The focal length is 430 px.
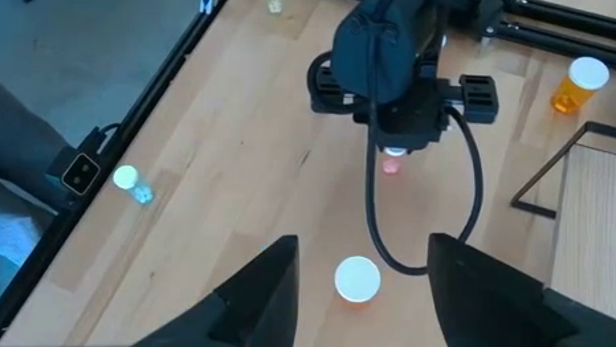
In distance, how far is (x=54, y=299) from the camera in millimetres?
507

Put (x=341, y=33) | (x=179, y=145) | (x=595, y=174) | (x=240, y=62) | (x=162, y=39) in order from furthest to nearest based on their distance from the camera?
(x=162, y=39)
(x=240, y=62)
(x=179, y=145)
(x=595, y=174)
(x=341, y=33)

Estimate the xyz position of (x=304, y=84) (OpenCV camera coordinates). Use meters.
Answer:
(-0.005, -0.127, 0.617)

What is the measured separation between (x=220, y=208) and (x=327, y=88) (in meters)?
0.214

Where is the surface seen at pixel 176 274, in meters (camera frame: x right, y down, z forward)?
(-0.153, 0.119, 0.508)

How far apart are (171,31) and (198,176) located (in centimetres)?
143.1

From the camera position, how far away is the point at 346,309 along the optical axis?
47.4cm

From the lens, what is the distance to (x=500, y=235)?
0.498 metres

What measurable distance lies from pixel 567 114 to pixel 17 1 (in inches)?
89.00

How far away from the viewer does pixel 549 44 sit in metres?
0.607

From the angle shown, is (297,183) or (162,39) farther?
(162,39)

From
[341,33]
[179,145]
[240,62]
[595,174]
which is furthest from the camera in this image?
[240,62]

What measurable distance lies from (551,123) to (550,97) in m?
0.043

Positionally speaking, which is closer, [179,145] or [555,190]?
[555,190]

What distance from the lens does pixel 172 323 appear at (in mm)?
65

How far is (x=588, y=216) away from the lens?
0.351 meters

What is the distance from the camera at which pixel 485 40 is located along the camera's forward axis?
2.066ft

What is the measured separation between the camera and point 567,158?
37.6 centimetres

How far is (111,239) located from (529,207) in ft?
1.672

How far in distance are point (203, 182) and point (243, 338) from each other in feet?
1.688

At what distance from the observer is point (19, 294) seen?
0.506 meters

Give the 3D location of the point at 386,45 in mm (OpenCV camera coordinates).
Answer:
(53, -86, 292)
